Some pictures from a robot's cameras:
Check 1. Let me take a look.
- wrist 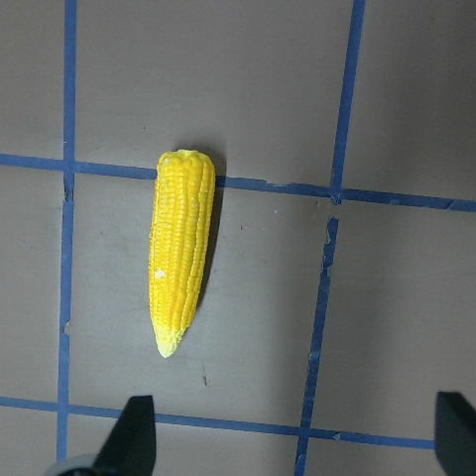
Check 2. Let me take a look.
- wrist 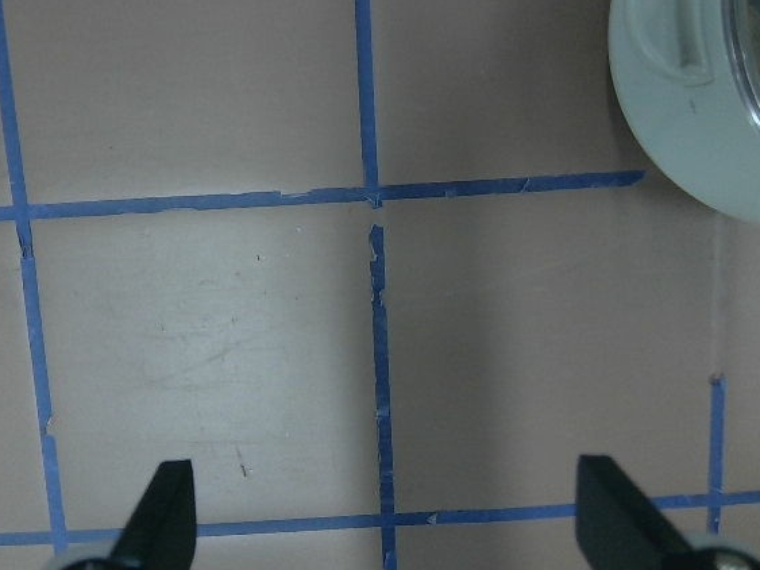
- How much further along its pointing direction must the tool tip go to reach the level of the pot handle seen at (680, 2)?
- Approximately 18.4cm
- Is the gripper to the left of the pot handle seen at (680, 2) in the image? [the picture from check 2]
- Yep
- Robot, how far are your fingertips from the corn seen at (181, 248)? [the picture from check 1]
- Approximately 24.8cm
